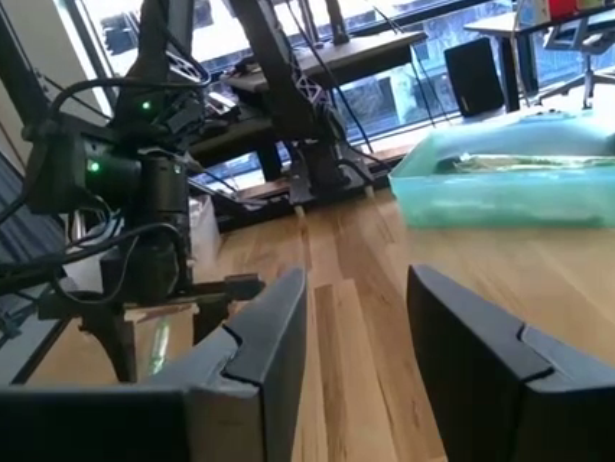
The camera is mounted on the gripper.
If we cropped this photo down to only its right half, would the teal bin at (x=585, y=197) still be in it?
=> yes
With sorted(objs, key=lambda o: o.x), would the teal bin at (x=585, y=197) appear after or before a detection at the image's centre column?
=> after
